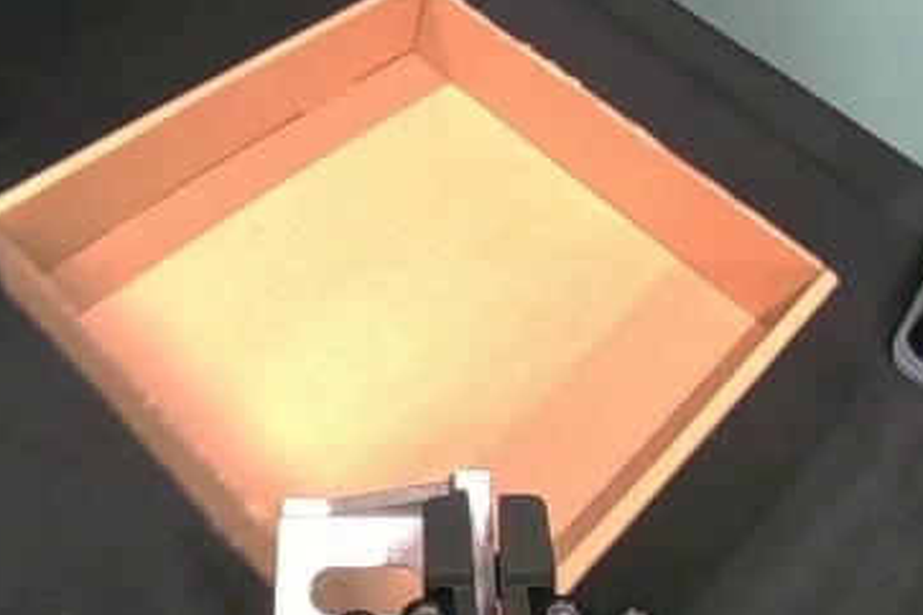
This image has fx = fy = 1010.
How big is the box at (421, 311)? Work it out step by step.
Real size ≈ 20.1 cm
Edge pixels: (179, 97), (641, 506)
Apparent size = √((641 - 179)² + (506 - 97)²) = 617 px
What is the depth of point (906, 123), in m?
0.746
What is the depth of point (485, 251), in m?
0.378
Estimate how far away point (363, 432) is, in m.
0.321
